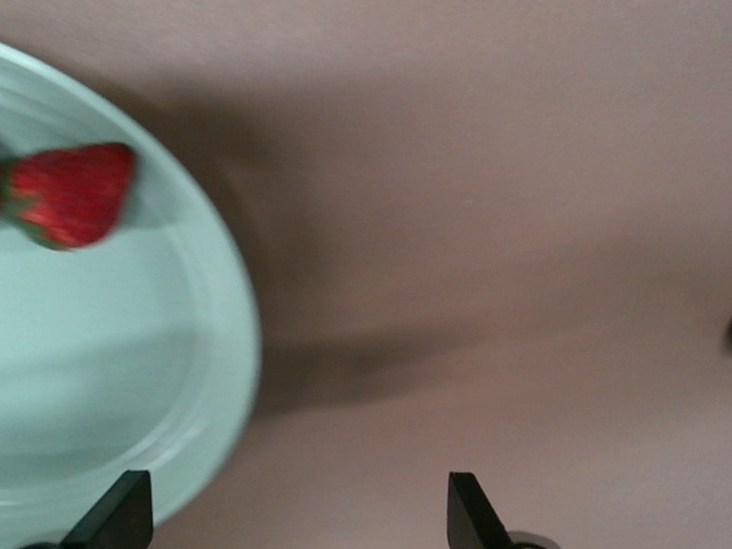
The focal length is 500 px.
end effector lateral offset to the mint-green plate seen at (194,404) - 4.4 cm left.
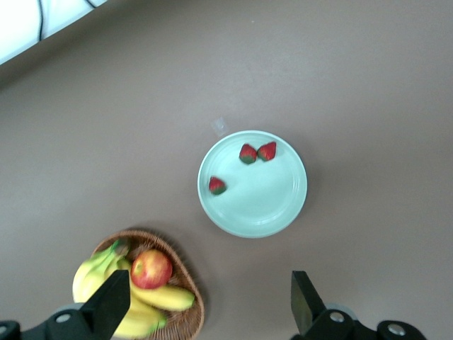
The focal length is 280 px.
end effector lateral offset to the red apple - 13.5 cm left.
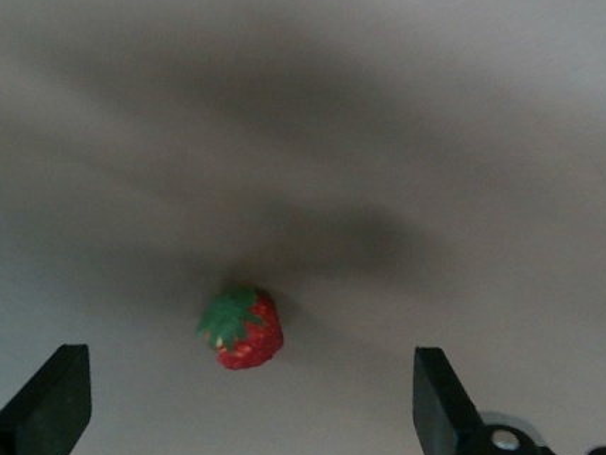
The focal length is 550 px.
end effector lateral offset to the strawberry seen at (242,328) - 0.7 cm left.
